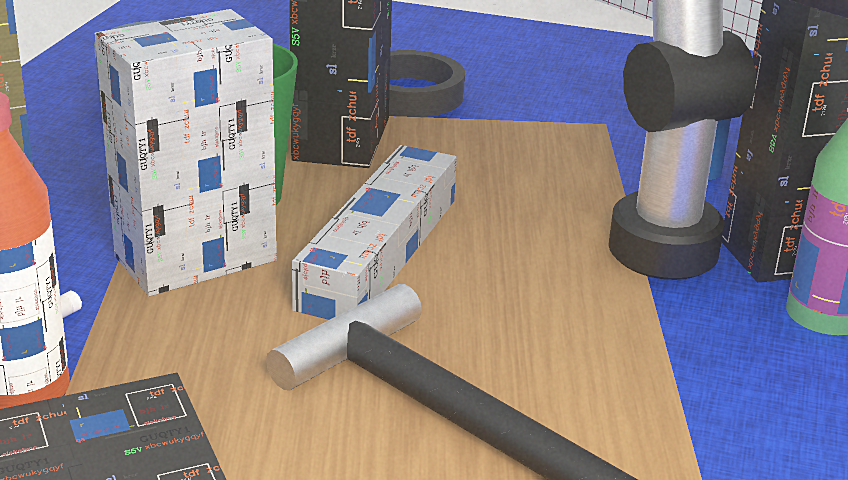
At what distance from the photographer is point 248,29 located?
33.92 inches

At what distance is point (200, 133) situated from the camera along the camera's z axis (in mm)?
853

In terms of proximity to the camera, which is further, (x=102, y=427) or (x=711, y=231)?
(x=711, y=231)

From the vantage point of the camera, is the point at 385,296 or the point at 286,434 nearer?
the point at 286,434

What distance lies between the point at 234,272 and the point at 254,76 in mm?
144

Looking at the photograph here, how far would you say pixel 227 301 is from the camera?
887mm

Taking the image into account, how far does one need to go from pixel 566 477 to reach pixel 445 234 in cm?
29.8

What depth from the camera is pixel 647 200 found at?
92.9 cm

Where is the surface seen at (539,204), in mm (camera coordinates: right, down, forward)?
(89, -27, 1024)

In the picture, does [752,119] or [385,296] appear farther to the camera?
[752,119]

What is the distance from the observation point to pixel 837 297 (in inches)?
34.27

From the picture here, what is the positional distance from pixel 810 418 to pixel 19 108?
56.3 centimetres

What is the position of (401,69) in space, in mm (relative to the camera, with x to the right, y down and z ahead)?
(-21, -158, 1229)

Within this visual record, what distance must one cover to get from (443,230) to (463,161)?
0.117 metres

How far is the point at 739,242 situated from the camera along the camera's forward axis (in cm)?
95.9

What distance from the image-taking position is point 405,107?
115.5 cm

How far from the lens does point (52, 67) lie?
1.225 meters
